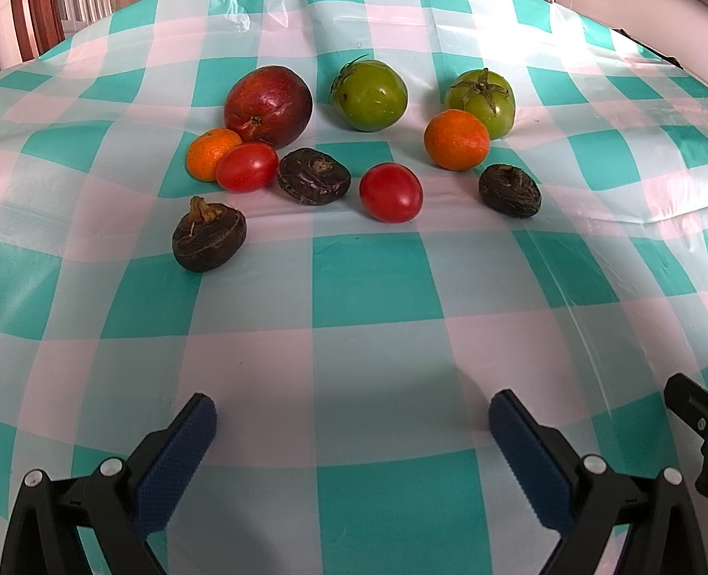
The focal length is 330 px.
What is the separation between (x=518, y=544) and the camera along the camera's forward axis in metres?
0.082

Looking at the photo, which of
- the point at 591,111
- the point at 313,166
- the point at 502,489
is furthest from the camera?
the point at 591,111

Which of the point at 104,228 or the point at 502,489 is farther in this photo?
the point at 104,228

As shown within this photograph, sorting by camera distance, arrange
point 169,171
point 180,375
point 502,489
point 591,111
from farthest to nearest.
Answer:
point 591,111 > point 169,171 > point 180,375 > point 502,489

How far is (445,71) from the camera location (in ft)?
0.865

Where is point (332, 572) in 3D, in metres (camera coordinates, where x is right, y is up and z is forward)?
(-0.008, -0.096, 0.080)

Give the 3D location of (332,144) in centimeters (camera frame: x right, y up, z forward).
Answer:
(-1.7, 11.7, 25.1)

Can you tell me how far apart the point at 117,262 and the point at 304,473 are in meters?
0.172

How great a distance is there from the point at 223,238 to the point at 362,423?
0.111m

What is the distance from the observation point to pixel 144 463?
63mm

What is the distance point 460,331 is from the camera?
0.142 meters

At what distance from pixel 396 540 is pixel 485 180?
0.202m

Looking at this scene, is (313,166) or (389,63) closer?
(313,166)

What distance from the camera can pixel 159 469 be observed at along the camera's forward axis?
0.064 meters

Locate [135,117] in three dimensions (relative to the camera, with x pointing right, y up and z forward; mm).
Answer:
(-178, 143, 200)

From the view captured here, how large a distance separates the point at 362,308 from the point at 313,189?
0.080 m

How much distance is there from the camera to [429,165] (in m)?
0.231

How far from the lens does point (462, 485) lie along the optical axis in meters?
0.100

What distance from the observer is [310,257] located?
0.561 feet

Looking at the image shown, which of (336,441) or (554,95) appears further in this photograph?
(554,95)

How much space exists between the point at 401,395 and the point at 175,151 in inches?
9.20

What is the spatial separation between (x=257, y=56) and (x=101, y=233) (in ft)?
0.705

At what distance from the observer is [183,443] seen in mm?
80
